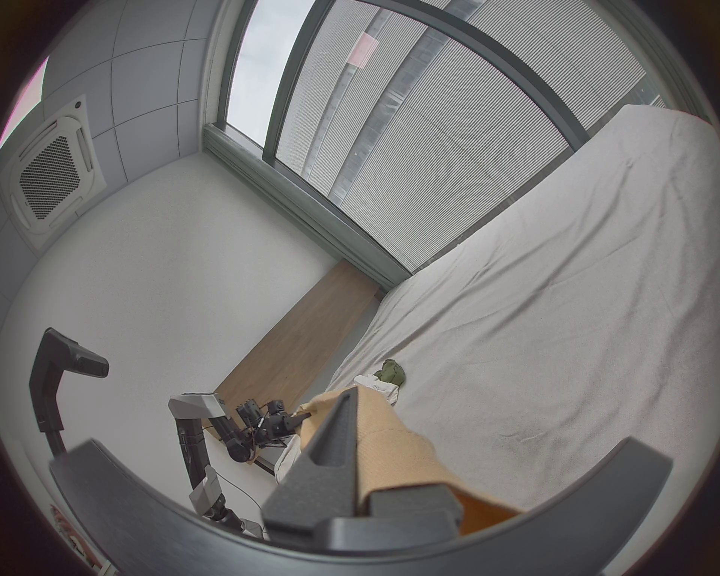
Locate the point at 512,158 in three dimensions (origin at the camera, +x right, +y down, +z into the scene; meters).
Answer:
(0.777, -0.661, 0.700)

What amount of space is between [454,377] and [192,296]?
1388mm

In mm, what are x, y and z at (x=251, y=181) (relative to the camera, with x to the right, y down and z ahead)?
(-936, -934, 1422)

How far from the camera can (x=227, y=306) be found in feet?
3.490

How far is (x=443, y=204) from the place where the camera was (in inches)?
41.63

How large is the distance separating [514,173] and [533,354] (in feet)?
3.212

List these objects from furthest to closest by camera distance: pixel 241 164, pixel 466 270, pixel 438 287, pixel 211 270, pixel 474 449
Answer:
1. pixel 241 164
2. pixel 211 270
3. pixel 438 287
4. pixel 466 270
5. pixel 474 449

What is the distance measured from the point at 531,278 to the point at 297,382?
114.3cm

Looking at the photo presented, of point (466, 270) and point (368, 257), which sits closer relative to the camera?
point (466, 270)

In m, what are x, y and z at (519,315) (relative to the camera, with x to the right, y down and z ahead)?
(0.361, 0.059, 0.359)

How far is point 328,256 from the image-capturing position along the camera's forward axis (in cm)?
157.6

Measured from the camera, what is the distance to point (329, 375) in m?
1.112

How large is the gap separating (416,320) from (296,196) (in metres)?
1.224

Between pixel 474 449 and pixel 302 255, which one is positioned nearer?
pixel 474 449

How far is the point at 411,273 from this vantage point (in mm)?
1474

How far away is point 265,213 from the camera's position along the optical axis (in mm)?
1469

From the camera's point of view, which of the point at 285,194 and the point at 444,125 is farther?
the point at 285,194

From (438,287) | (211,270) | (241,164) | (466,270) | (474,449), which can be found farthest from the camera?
(241,164)

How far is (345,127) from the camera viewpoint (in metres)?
1.037

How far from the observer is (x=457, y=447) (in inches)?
10.07

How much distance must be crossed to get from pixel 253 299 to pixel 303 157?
114.5 cm

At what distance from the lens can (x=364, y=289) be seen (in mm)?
1510

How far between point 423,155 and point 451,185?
0.771ft
